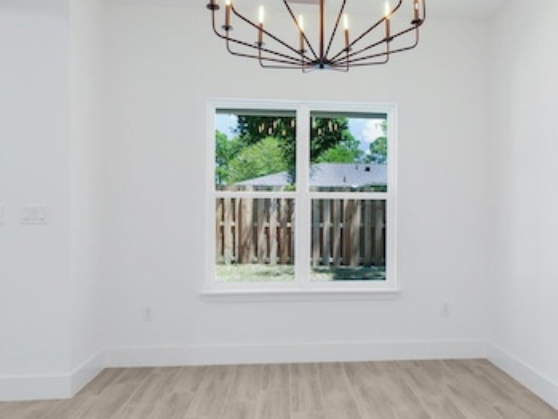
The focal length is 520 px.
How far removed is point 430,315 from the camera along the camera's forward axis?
4267 mm

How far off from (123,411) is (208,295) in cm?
116

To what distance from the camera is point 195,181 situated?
4.31 metres

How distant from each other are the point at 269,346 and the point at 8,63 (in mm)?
2737

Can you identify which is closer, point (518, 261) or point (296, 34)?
point (518, 261)

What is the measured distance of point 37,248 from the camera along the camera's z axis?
365cm

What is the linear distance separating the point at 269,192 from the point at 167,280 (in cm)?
110

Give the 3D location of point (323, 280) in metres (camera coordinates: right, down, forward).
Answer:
(0.40, 0.62, 4.49)

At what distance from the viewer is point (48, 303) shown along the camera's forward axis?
12.0 feet

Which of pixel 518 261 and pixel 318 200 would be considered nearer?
pixel 518 261

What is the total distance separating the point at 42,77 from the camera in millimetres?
3672

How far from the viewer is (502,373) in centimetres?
379

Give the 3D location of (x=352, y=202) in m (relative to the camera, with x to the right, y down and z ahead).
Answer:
(0.66, -0.06, 4.49)

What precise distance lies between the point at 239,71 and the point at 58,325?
2.32 meters

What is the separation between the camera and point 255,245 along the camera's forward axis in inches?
176

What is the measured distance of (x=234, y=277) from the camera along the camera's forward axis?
4.47 m

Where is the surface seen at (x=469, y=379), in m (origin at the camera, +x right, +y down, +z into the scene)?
(1.41, 1.25, 3.66)

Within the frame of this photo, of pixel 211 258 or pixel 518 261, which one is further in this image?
pixel 211 258

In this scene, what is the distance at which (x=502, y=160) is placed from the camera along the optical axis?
13.0 feet

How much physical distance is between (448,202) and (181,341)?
97.8 inches

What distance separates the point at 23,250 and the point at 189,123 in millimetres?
1514
